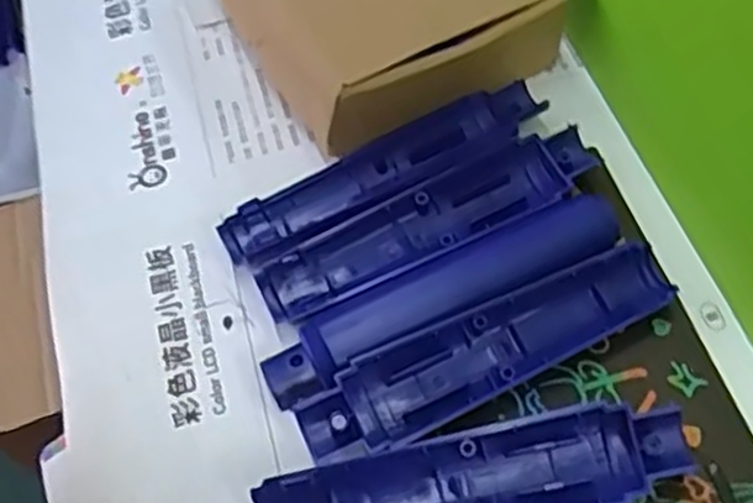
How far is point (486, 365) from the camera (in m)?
0.372
